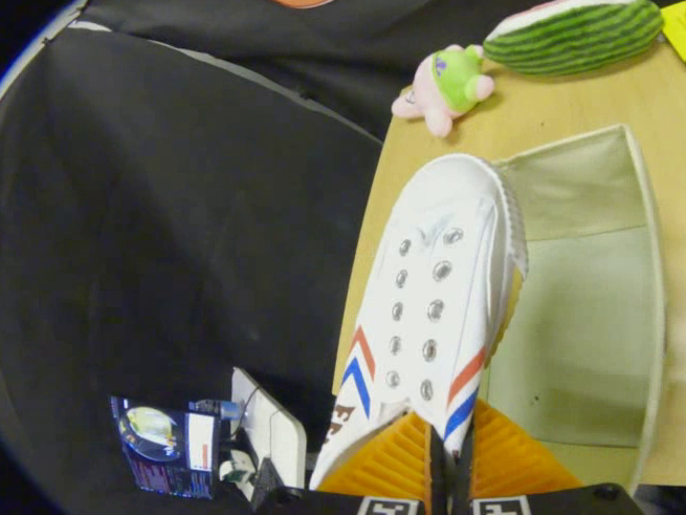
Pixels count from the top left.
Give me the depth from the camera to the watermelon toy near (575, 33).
~0.263 meters
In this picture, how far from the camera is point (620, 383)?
~0.214 meters
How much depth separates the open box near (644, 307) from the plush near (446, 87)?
~0.247 meters
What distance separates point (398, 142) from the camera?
~0.727 meters
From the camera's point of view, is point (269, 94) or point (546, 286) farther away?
point (269, 94)
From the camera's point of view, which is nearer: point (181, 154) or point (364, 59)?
point (364, 59)
